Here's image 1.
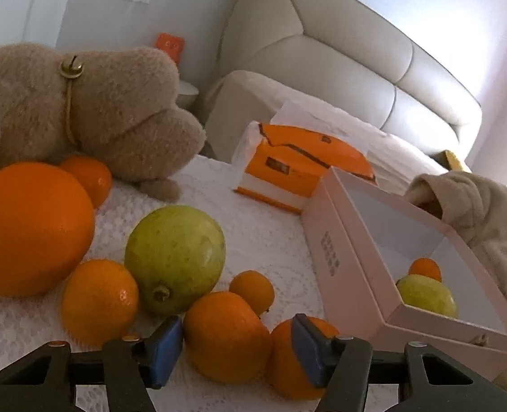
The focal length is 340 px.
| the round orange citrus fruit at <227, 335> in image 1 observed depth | 14.7 cm. |
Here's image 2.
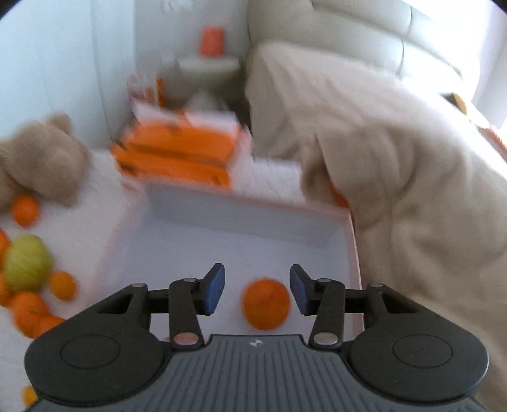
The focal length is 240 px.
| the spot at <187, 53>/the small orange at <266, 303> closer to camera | The small orange at <266, 303>. |
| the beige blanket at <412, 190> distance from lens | 18.7 cm. |
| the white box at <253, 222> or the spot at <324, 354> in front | The spot at <324, 354>. |
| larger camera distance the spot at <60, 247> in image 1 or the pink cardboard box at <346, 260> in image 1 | The pink cardboard box at <346, 260> in image 1. |
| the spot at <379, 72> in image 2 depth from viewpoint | 100.5 cm. |
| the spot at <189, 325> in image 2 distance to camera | 6.2 cm. |
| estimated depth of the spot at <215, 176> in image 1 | 37.0 cm. |
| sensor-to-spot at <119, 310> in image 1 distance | 14.1 cm. |
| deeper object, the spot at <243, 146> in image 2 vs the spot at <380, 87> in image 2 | The spot at <380, 87> in image 2. |
